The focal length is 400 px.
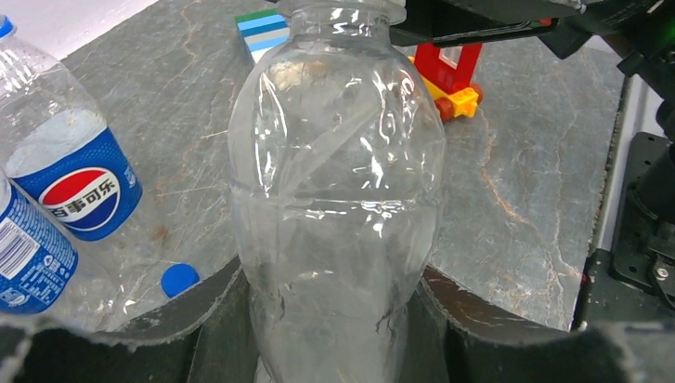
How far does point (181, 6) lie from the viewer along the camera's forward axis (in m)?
0.656

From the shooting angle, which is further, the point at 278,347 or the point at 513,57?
the point at 513,57

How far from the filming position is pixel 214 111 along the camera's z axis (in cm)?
49.2

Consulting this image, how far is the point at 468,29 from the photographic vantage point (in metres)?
0.134

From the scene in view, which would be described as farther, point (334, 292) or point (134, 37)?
point (134, 37)

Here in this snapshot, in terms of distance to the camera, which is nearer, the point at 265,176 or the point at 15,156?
the point at 265,176

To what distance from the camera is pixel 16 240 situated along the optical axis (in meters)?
0.237

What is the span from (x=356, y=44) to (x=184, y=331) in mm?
68

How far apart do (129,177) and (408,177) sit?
0.929 feet

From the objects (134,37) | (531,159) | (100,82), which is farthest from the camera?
(134,37)

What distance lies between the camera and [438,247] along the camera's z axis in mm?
367

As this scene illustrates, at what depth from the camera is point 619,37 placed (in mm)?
219

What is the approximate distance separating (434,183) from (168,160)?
408mm

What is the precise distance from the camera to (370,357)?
0.318ft

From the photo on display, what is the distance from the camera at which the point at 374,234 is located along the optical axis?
86mm

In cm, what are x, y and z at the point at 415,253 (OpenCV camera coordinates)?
(1.8, 1.4, 9.2)

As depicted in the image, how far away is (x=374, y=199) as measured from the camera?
8.6cm

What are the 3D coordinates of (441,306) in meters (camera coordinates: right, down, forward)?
(0.022, 0.024, 0.084)

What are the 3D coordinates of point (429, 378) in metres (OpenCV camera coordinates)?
(0.020, 0.040, 0.085)

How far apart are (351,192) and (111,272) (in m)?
0.347

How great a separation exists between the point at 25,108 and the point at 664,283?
1.570ft

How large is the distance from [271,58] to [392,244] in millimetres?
51

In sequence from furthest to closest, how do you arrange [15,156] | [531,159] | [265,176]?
[531,159]
[15,156]
[265,176]
